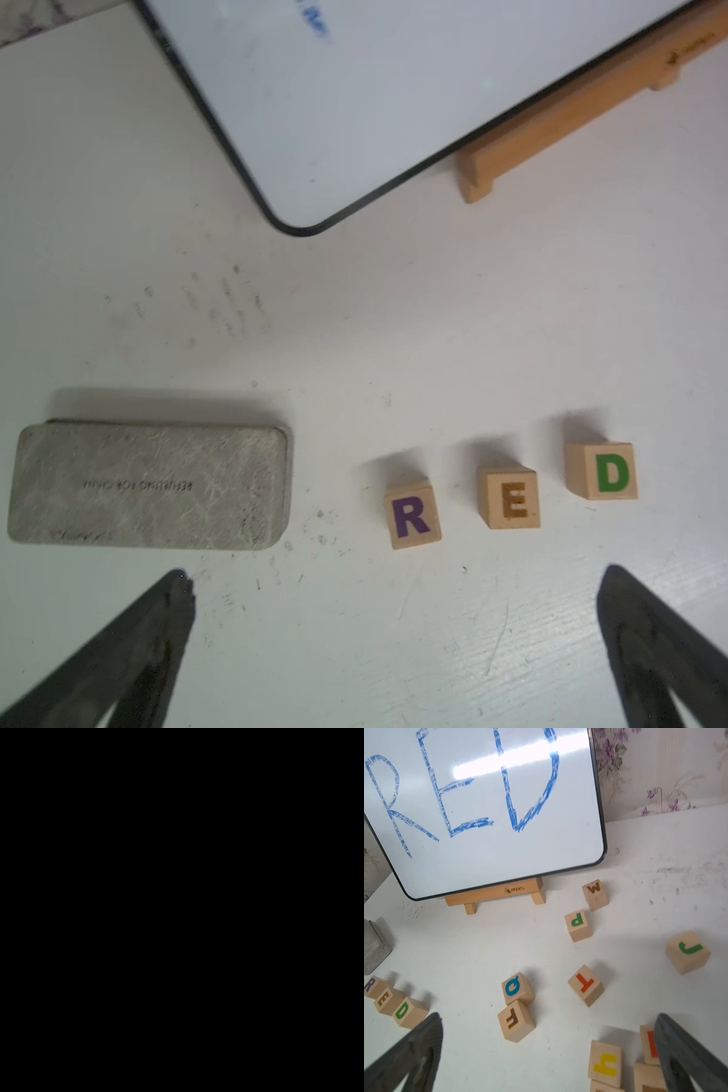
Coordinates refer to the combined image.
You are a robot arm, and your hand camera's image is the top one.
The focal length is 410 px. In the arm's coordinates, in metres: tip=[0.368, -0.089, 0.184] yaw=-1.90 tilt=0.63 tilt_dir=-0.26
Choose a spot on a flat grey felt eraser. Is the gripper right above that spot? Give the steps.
Flat grey felt eraser: at (148, 485)
Spot straight below the gripper: (411, 494)
Offset right in the picture: about -0.153 m
Offset up in the picture: about 0.006 m
Picture right, in the arm's axes = (cos(yaw), sin(yaw)) = (cos(-1.90), sin(-1.90)) = (-0.323, -0.946)
Picture up, in the arm's axes = (-sin(yaw), cos(yaw)) = (0.946, -0.323)
Move = offset right * picture right + offset up * picture up = -0.153 * (-0.323, -0.946) + 0.006 * (0.946, -0.323) = (0.055, 0.143) m
New position = tip + move = (0.368, -0.089) + (0.055, 0.143) = (0.423, 0.054) m
Distance to move = sqrt(0.055^2 + 0.143^2) = 0.153 m
Lined up (within 0.02 m)? 0.153 >= 0.02, so no
